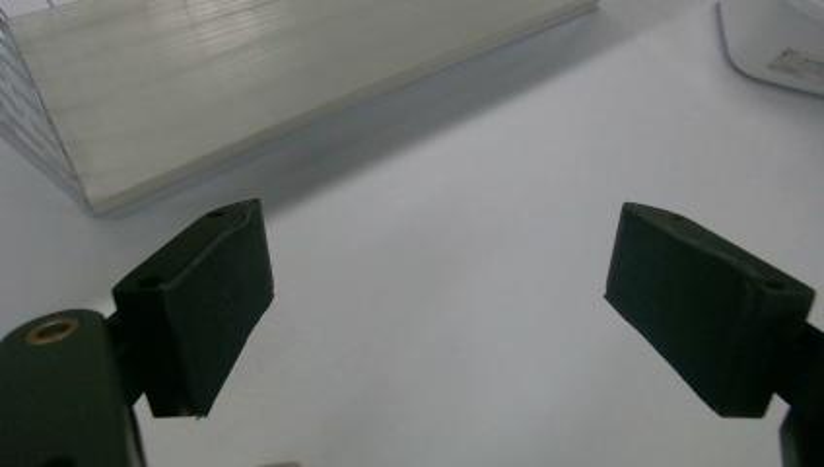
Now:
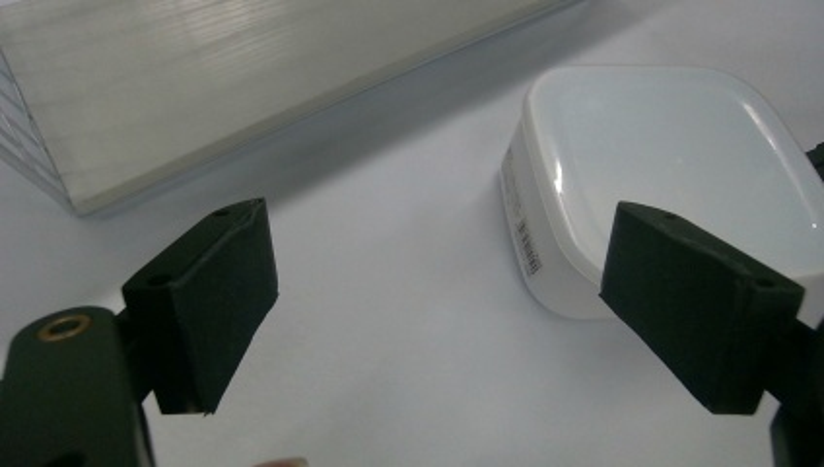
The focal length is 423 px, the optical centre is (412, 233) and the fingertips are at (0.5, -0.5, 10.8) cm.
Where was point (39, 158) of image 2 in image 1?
[59, 160]
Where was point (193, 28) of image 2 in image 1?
[205, 38]
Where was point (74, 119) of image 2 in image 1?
[92, 123]
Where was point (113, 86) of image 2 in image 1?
[129, 92]
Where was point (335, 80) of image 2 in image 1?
[341, 89]
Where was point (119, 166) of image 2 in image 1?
[134, 168]
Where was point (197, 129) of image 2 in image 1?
[209, 134]
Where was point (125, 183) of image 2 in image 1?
[139, 185]
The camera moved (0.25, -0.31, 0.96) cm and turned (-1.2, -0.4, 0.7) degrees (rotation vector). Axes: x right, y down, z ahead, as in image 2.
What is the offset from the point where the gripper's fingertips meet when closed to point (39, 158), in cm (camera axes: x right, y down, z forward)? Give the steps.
Same point in image 1: (59, 160)
Lens distortion: small
With the camera's turn undone = (59, 160) rotated by (1.2, 0.4, -0.7) degrees = (62, 156)
Parallax in x = 62 - 39 = 23 px
Pixels from centre = 62 - 412 = -350 px
Depth = (focal length * move right - pixels from centre * move ahead) / parallax = (423 * 0.25 - (-350) * 0.96) / 23 = (105.75 - (-336)) / 23 = 441.75 / 23 = 19.2 cm
Right of the camera ~ -17.1 cm
Down from the camera ~ -3.5 cm
Offset = (right, down, depth) - fingertips = (-17.1, -3.5, 19.2) - (0.5, -0.5, 10.8) = (-17.6, -3.0, 8.4) cm
Would closing now pinch that exact spot? no
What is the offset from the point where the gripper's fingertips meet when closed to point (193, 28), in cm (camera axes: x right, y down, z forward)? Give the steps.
Same point in image 1: (205, 38)
Lens distortion: small, but the shift is too small to rely on once the turn is undone
Depth ~ 25.5 cm
Right of the camera ~ -13.3 cm
Down from the camera ~ -12.5 cm
Offset = (right, down, depth) - fingertips = (-13.3, -12.5, 25.5) - (0.5, -0.5, 10.8) = (-13.8, -12.0, 14.7) cm
Would closing now pinch that exact spot? no
